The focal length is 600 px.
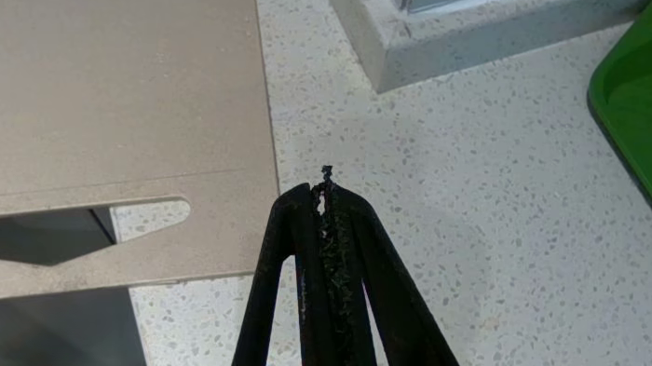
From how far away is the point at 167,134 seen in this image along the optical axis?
1.180 ft

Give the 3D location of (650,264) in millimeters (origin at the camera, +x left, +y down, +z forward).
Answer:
(-178, 46, 349)

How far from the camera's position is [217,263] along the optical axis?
0.319 m

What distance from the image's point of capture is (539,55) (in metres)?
0.411

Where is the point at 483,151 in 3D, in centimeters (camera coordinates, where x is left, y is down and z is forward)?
(-9.3, -1.8, 37.5)

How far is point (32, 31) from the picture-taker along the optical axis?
0.388 m

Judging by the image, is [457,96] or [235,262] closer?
[235,262]

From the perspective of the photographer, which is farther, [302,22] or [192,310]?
[302,22]

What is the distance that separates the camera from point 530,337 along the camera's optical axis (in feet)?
1.058

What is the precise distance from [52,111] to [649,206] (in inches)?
14.16

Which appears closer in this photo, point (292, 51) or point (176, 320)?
point (176, 320)

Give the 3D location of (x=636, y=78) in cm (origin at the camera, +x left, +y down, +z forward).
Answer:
(-19.5, -6.5, 40.8)

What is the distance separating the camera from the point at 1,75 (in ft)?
1.214

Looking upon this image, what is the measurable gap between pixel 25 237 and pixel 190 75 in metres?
0.141

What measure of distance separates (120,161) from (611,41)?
324 mm

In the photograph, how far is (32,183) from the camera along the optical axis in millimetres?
338

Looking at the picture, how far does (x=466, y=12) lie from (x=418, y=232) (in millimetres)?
131

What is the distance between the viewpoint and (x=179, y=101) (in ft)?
1.217

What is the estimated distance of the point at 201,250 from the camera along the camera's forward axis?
1.073ft

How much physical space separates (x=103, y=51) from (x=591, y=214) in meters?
0.314

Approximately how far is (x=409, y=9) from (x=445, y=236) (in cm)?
12.9
